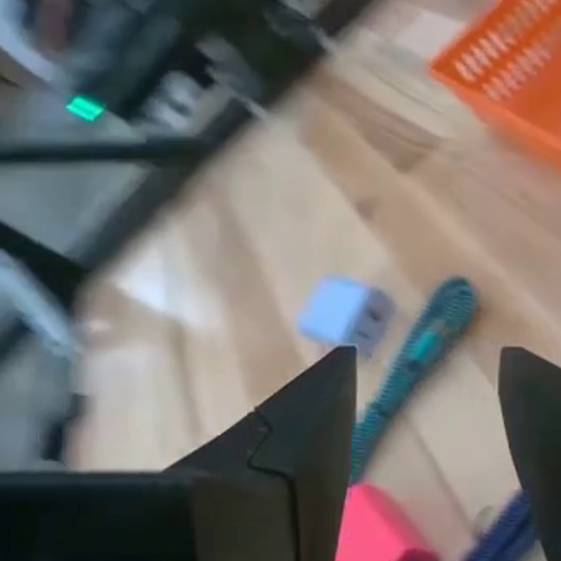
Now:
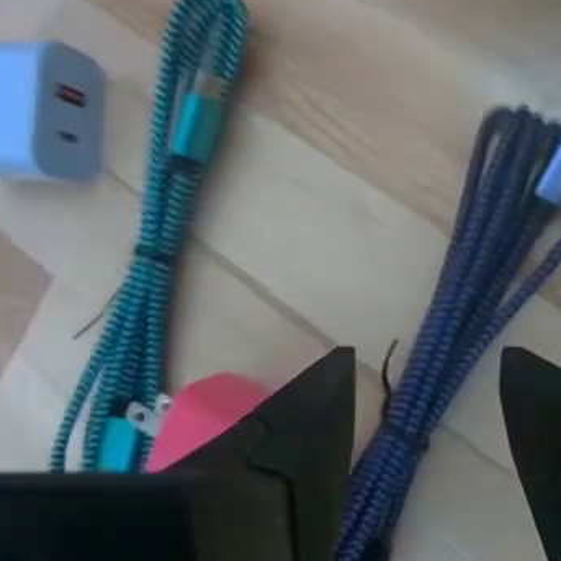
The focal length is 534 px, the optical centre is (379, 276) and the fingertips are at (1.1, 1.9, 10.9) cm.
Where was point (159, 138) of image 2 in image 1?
[405, 347]
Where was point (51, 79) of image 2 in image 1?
[367, 306]
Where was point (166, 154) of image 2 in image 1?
[406, 356]
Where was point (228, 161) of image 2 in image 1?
[438, 372]
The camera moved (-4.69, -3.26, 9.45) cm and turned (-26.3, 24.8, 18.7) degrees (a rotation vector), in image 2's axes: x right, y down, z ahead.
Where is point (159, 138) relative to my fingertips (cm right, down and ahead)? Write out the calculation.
Match in image 1: (405, 347)
Lens distortion: small, but there's too little parallax to triangulate reliably
Depth by eye ~ 15.5 cm
Right of the camera = (x - centre x) * depth / focal length = (159 - 379) * 15.5 / 534 = -6.4 cm
Down from the camera = (y - centre y) * depth / focal length = (138 - 276) * 15.5 / 534 = -4.0 cm
Offset = (right, down, depth) - fingertips = (-6.4, -4.0, 15.5) - (1.1, 1.9, 10.9) = (-7.5, -5.9, 4.6) cm
Between the fingers? no
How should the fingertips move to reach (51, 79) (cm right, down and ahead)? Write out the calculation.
Match in image 1: (367, 306)
Lens distortion: small, but there's too little parallax to triangulate reliably
Depth by eye ~ 15.9 cm
Right of the camera = (x - centre x) * depth / focal length = (51 - 379) * 15.9 / 534 = -9.8 cm
Down from the camera = (y - centre y) * depth / focal length = (79 - 276) * 15.9 / 534 = -5.9 cm
Offset = (right, down, depth) - fingertips = (-9.8, -5.9, 15.9) - (1.1, 1.9, 10.9) = (-10.9, -7.8, 5.0) cm
Between the fingers? no
